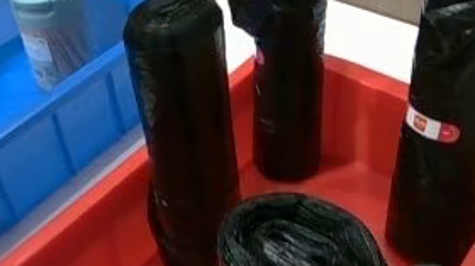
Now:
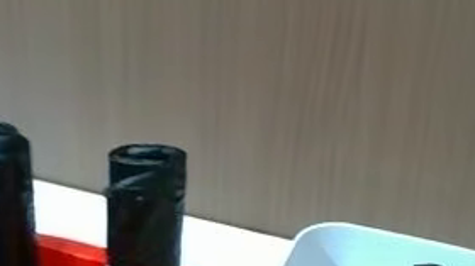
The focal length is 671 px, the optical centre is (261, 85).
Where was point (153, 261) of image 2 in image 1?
[471, 109]
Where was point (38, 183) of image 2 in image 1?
out of view
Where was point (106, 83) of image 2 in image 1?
out of view
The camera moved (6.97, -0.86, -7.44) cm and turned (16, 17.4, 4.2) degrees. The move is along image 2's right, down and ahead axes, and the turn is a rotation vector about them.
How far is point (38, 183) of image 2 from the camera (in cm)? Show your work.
Same point in image 1: out of view, so can't triangulate
Depth by eye ~ 66.8 cm
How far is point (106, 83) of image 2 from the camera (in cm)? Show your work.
Same point in image 1: out of view, so can't triangulate
Depth by eye ~ 60.7 cm
